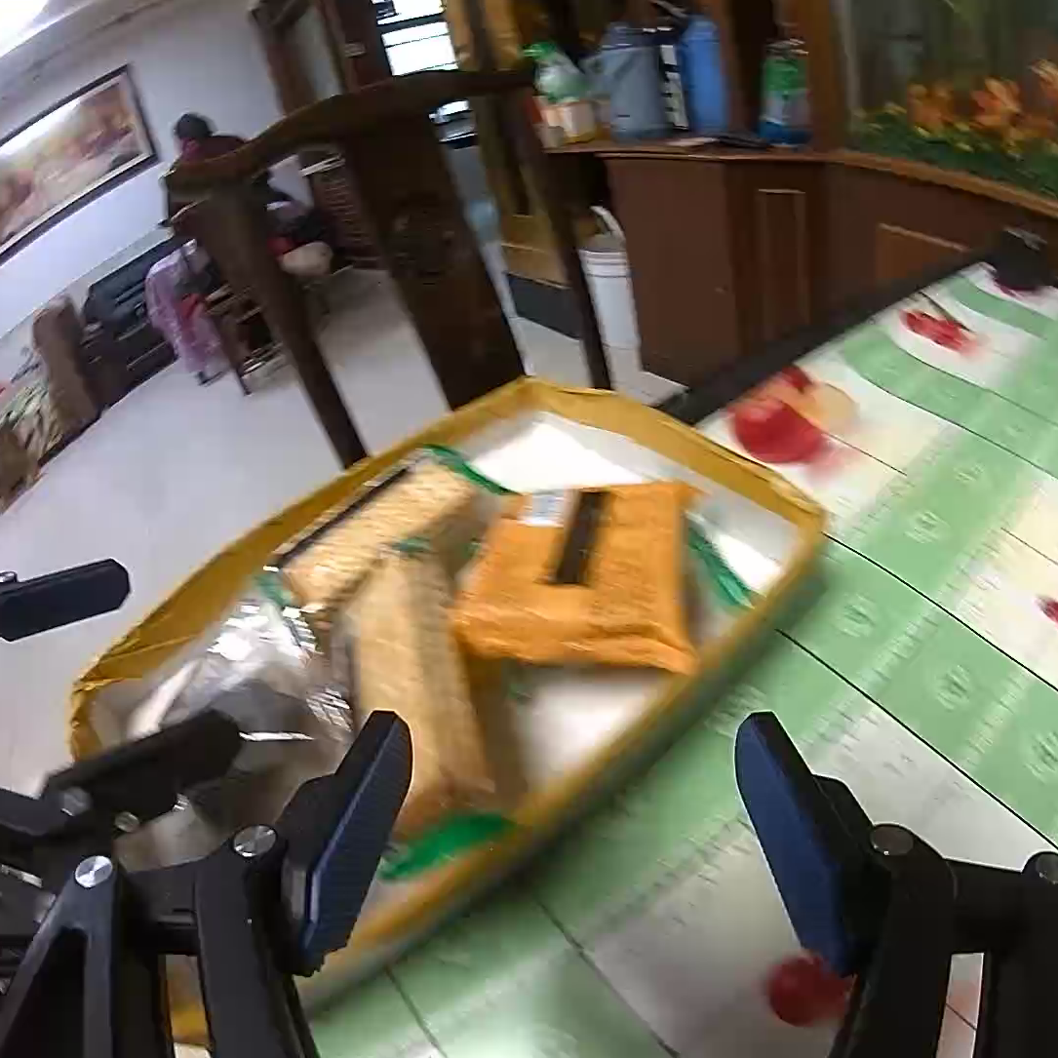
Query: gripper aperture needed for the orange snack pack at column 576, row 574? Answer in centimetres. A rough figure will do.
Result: 7
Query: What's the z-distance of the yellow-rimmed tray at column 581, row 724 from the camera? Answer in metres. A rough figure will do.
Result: 0.20
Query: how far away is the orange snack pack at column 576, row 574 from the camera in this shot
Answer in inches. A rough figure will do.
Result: 7
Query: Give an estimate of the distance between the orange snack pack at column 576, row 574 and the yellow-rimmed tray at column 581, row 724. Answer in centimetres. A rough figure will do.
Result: 5
